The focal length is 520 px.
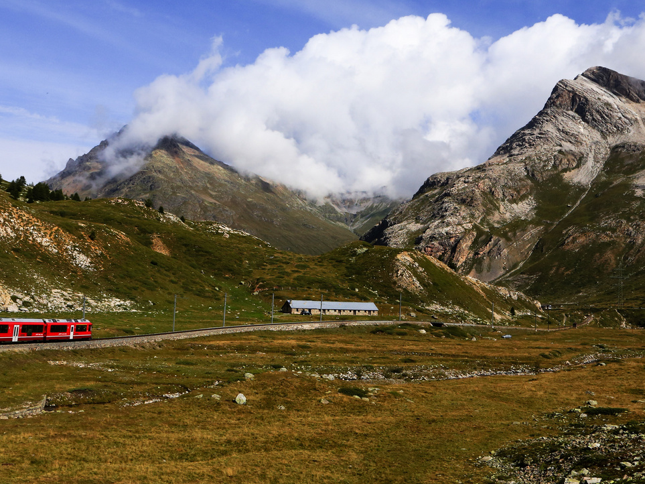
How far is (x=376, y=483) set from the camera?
36528mm

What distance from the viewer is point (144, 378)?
72407 millimetres

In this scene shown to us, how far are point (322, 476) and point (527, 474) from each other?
14346 mm

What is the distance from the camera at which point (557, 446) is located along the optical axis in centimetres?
3970

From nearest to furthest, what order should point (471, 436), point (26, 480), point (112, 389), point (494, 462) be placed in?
point (26, 480) < point (494, 462) < point (471, 436) < point (112, 389)

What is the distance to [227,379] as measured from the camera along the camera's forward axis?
74.1 meters

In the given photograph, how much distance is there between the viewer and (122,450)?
40.8 meters

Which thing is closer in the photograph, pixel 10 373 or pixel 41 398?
pixel 41 398

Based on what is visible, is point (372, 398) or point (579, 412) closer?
point (579, 412)

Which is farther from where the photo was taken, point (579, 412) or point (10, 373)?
point (10, 373)

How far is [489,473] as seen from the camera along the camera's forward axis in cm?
3680

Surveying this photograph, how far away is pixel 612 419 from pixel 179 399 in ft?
150

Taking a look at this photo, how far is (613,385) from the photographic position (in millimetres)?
75428

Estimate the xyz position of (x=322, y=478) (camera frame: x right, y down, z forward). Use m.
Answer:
(0.02, 17.25, 37.05)

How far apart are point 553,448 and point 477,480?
823 centimetres

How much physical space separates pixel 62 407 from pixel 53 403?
6.40ft

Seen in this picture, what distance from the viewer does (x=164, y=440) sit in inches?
1745

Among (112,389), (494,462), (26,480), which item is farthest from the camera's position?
(112,389)

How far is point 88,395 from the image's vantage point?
197ft

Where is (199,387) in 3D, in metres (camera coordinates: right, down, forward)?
(-16.09, 19.24, 67.55)

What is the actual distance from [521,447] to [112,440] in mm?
34224

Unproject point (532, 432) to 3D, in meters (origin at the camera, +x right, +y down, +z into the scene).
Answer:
(19.93, 18.10, 48.36)

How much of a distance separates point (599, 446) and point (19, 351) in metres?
74.0
